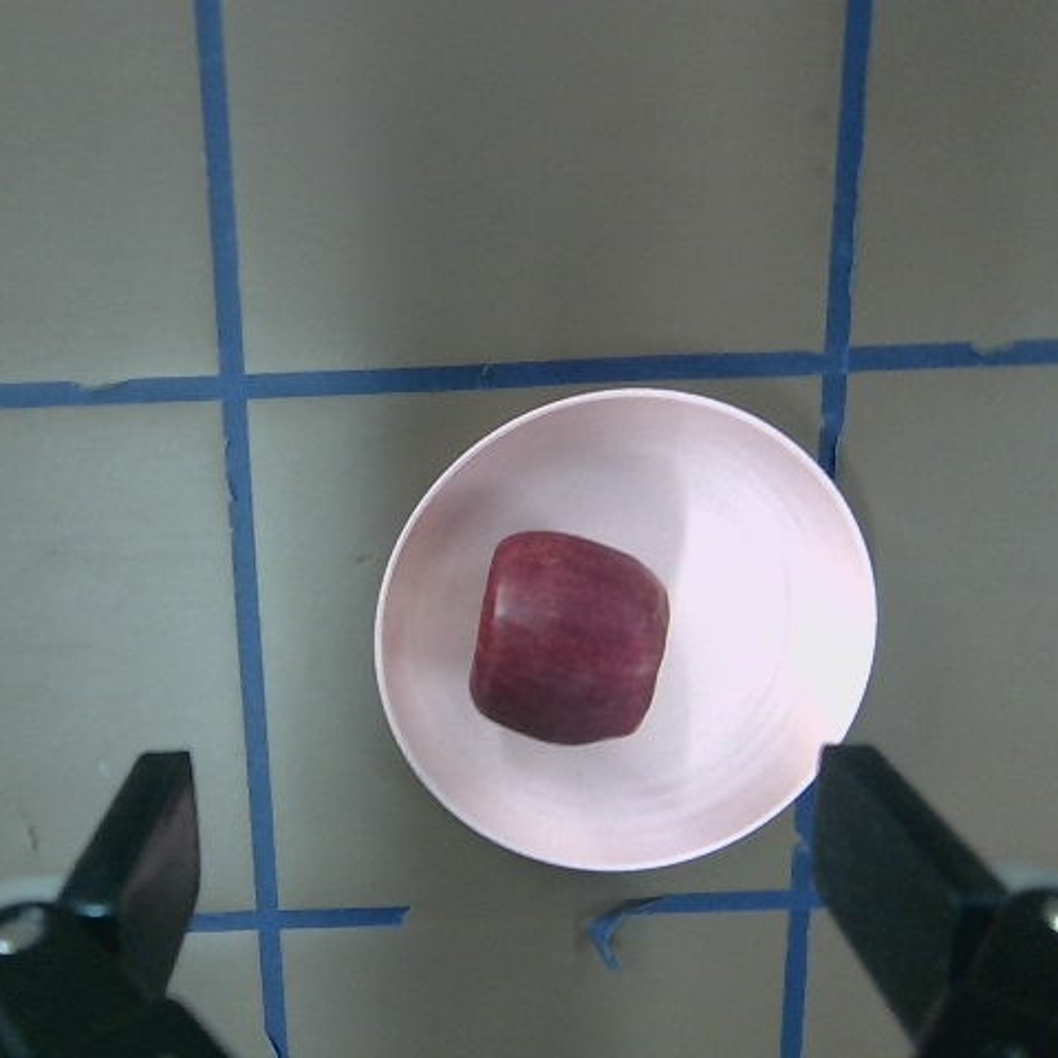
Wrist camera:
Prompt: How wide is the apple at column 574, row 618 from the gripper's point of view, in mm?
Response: roughly 65 millimeters

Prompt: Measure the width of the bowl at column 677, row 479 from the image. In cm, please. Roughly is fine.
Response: roughly 20 centimeters

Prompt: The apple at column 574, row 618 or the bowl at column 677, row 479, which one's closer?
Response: the apple

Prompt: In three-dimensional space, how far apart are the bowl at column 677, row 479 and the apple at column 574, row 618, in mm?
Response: roughly 91 millimeters

